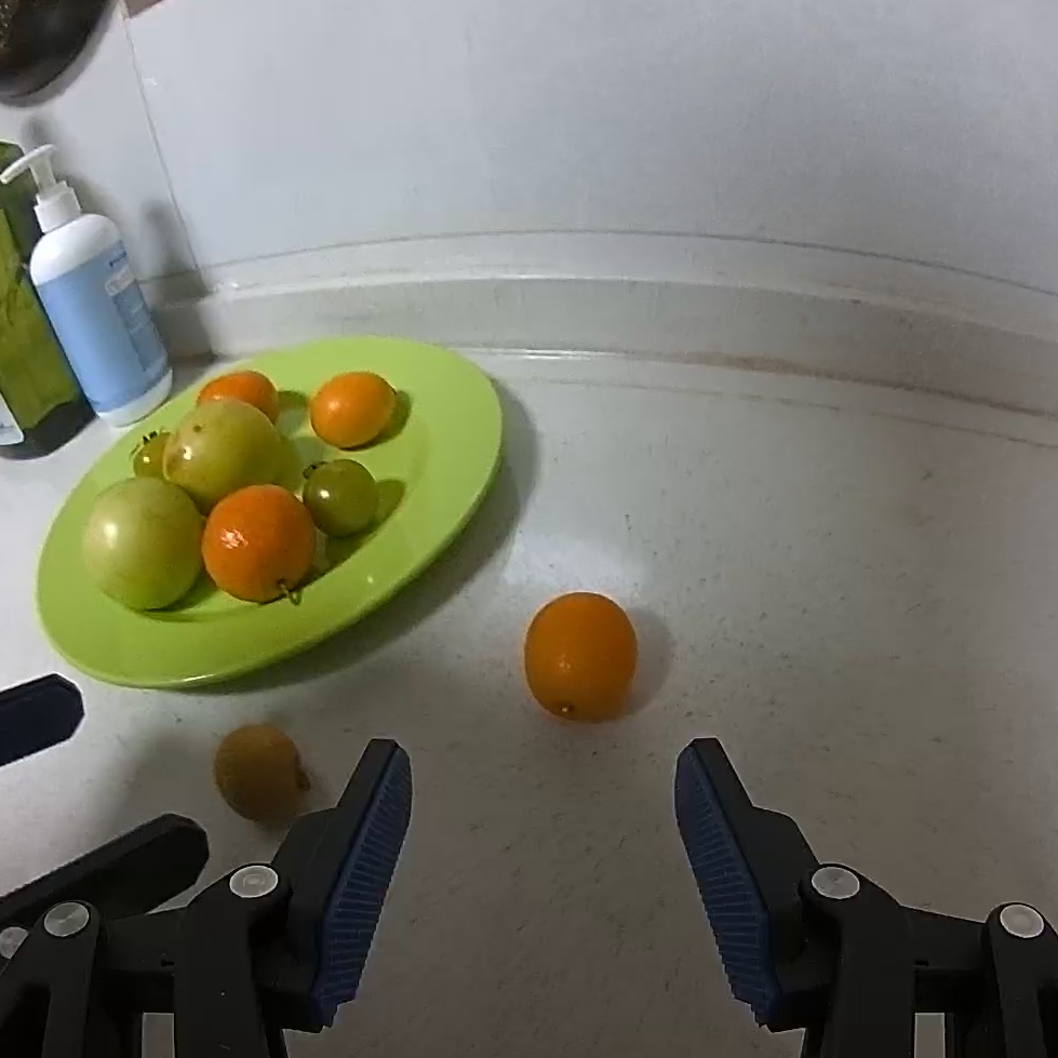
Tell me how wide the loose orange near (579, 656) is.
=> ~1.2 in
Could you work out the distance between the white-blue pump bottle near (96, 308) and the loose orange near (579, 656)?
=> ~13.2 in
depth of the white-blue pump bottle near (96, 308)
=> ~11.6 in
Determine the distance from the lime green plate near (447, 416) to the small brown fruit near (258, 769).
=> ~6.6 in
